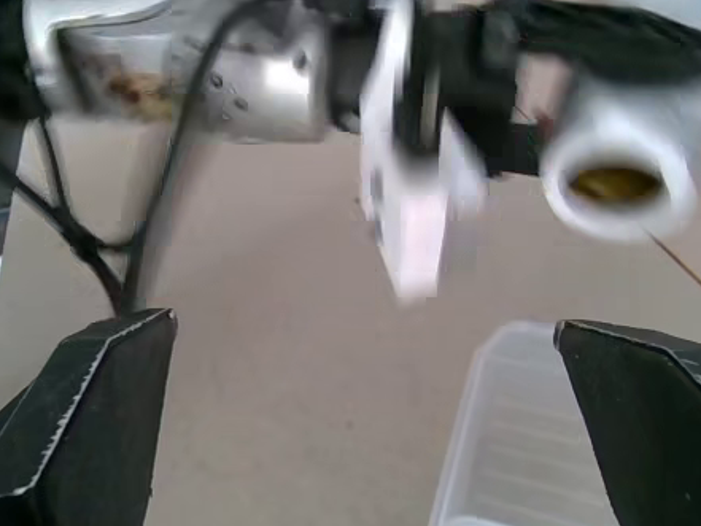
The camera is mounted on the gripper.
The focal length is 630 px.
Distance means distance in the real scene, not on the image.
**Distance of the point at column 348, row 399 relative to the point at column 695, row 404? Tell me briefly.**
roughly 24.8 cm

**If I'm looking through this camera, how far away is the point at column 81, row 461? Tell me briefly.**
Roughly 6.4 cm.

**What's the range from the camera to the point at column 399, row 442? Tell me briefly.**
The depth is 29.4 cm.

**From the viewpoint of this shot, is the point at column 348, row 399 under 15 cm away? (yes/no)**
no

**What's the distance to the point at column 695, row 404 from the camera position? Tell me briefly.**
Looks like 7.3 cm.

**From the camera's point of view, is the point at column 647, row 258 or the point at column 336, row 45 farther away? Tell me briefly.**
the point at column 647, row 258

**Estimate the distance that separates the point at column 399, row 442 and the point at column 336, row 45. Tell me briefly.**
Straight line: 17.8 cm.

